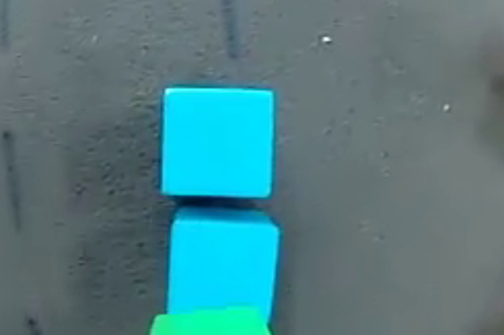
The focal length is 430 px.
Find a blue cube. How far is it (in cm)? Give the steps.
Pixel: (219, 130)
Edges: (163, 141), (272, 141)
Size in pixels = 272 − 163 = 109 px
Actual size ≈ 3.0 cm
Distance = focal length × actual size ÷ size in pixels = 430 × 3.0 ÷ 109 = 11.8 cm
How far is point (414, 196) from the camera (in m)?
0.152
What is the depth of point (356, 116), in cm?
14.9
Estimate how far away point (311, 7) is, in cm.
14.5
